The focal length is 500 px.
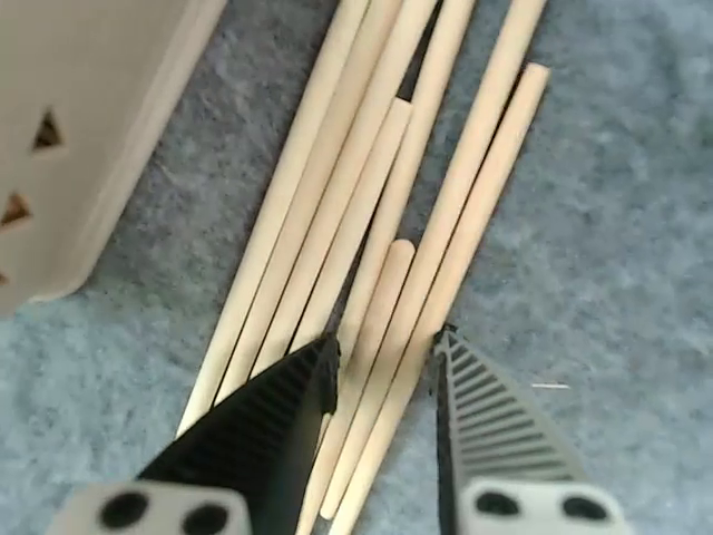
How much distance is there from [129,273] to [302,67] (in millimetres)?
64

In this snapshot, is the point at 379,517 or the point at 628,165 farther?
the point at 379,517

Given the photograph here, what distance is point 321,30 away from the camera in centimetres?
9.7

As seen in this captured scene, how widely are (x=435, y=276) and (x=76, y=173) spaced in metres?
0.076

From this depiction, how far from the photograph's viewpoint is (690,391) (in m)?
0.118

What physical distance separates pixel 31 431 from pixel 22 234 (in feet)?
0.273

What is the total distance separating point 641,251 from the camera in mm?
107

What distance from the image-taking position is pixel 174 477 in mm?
83

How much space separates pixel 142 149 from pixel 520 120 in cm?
7.9

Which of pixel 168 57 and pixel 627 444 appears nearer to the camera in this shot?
pixel 168 57

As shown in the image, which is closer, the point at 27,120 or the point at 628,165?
the point at 27,120

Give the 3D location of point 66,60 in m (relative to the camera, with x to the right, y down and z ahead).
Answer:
(-0.041, -0.029, 0.072)

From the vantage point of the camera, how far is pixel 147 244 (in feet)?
0.389

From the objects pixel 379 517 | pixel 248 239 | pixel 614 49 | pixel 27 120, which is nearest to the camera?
pixel 27 120

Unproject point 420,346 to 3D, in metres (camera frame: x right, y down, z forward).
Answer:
(0.015, 0.019, 0.120)

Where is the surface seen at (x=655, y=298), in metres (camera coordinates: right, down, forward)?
(0.066, 0.007, 0.111)

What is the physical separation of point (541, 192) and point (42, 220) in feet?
0.322

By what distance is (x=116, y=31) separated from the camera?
79 millimetres

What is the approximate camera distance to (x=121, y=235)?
0.388ft

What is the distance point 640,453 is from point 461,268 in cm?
6.8

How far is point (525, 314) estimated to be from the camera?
115 millimetres

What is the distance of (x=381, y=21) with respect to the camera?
0.093 metres

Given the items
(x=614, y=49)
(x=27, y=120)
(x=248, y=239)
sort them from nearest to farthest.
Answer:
(x=27, y=120) → (x=614, y=49) → (x=248, y=239)
